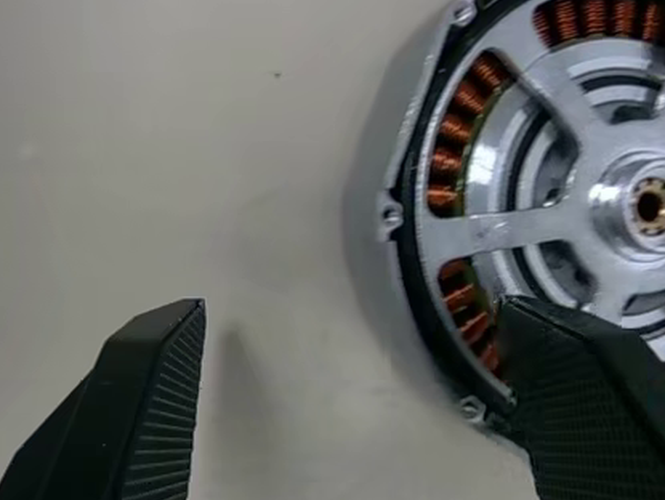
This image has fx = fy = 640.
Compute the depth of pixel column 106, row 463 in camera coordinates. Give it in centimetres.
6 centimetres
Pixel column 491, row 346 from pixel column 202, row 146, distance, in centimetres?
7 centimetres
Length of the straight line joining pixel column 196, row 8 and pixel column 632, row 32, in centimetres?
9 centimetres
